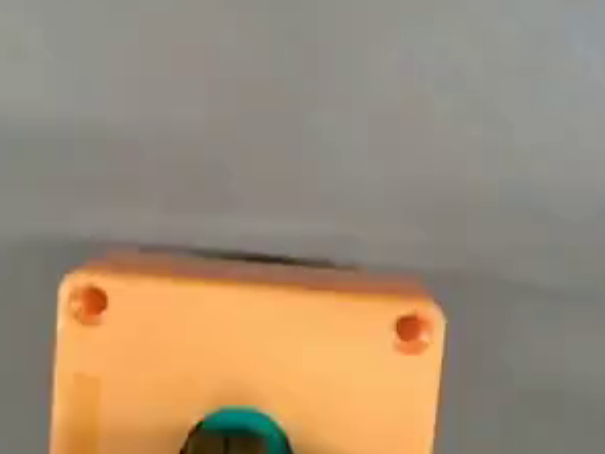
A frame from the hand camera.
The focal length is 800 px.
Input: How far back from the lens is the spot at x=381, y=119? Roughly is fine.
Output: About 22 centimeters.
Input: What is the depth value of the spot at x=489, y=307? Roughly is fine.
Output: About 23 centimeters.
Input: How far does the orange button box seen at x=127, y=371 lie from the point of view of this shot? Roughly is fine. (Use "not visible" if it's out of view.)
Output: About 16 centimeters.
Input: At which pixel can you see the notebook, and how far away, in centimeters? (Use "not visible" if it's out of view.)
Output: not visible
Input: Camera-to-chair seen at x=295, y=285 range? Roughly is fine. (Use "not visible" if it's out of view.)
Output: not visible
